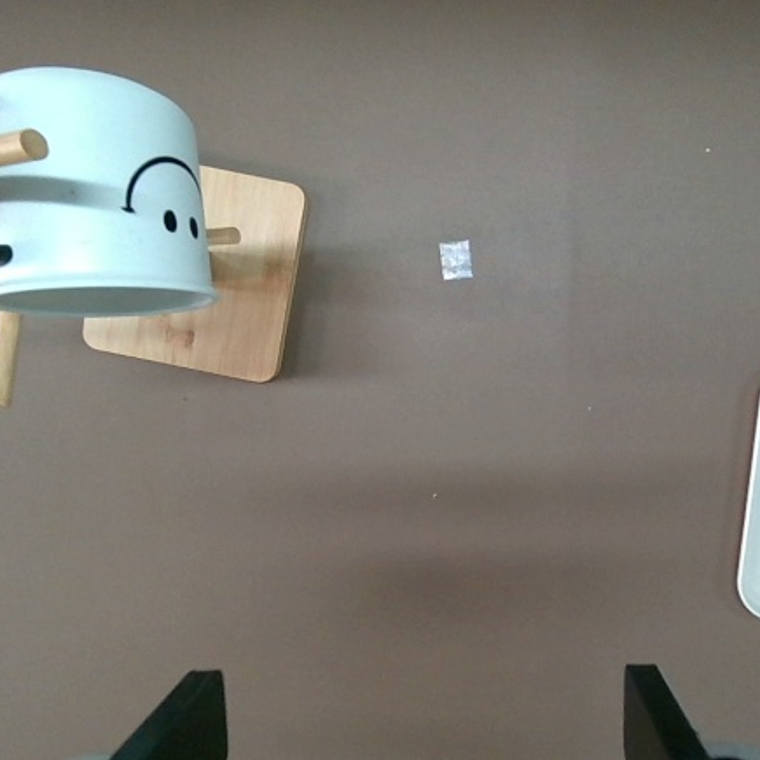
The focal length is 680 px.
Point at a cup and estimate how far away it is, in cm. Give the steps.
Pixel: (91, 231)
Edges: (62, 69), (62, 313)
Span in the image = 313 - 69 = 244 px
Real span ≈ 10.4 cm
Distance from the camera = focal length · real span / span in the image = 680 · 10.4 / 244 = 29.0 cm
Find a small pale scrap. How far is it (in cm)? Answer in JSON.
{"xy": [453, 252], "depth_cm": 54.8}
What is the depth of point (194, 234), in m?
0.303
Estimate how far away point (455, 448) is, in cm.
56.5
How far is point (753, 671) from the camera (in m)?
0.581
